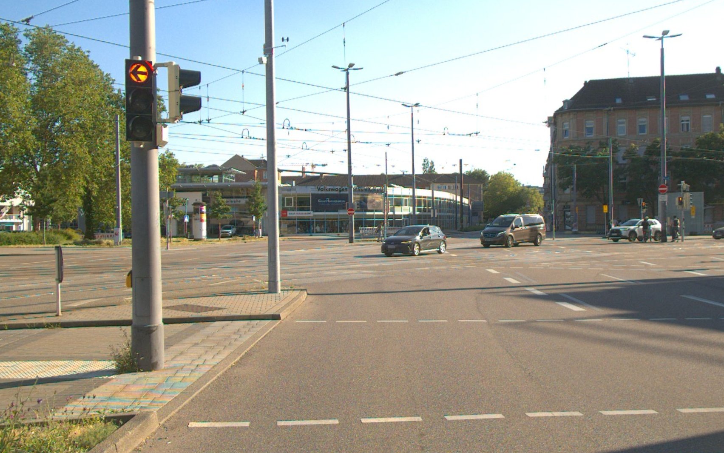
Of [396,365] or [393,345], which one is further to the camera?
[393,345]

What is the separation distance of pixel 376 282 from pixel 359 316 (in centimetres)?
680

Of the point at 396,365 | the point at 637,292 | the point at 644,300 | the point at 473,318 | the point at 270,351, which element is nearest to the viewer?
the point at 396,365

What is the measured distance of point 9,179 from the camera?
62.0 meters

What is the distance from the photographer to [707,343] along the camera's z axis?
9269mm

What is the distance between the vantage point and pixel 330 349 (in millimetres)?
8778

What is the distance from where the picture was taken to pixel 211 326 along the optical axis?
1073 centimetres

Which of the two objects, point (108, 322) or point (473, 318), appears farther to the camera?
point (473, 318)

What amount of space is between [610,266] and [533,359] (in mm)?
17777

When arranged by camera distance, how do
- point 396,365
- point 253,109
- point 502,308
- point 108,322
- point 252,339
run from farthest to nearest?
1. point 253,109
2. point 502,308
3. point 108,322
4. point 252,339
5. point 396,365

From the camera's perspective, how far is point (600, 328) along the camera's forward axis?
10.8m

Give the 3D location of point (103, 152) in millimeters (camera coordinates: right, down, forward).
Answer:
(-24648, -6769, 66273)

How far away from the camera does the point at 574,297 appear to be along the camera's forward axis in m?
15.5

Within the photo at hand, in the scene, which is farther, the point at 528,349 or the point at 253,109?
the point at 253,109

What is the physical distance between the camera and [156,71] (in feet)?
23.5

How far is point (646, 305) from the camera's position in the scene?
14.0 m

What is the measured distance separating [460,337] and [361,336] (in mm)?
1445

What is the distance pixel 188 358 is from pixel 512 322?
563cm

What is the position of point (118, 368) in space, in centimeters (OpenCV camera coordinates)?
(-269, 150, 769)

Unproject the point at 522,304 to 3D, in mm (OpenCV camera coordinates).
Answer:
(3343, 1538, 14223)

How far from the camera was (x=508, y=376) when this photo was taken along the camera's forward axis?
7.36 m

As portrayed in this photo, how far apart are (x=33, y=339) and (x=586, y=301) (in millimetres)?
10654

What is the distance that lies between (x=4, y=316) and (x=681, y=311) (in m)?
12.6
